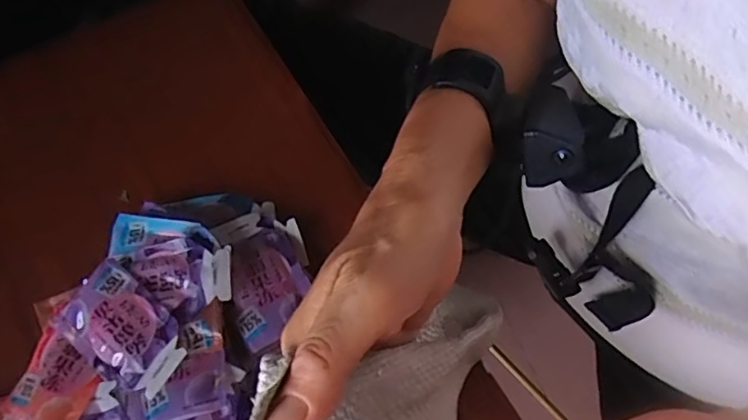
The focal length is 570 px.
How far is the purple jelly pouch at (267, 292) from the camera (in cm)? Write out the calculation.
Opposite edges: (246, 214), (272, 348)
True size ≈ 7.8 cm
Size in the image = √((272 − 246)² + (348 − 214)²) = 136 px
Distance = focal length × true size ÷ size in the image = 570 × 7.8 ÷ 136 = 32.7 cm
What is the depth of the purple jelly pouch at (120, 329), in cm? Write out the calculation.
Opposite edges: (80, 287), (169, 377)
True size ≈ 6.8 cm
Size in the image = √((169 − 80)² + (377 − 287)²) = 127 px
Distance = focal length × true size ÷ size in the image = 570 × 6.8 ÷ 127 = 30.5 cm
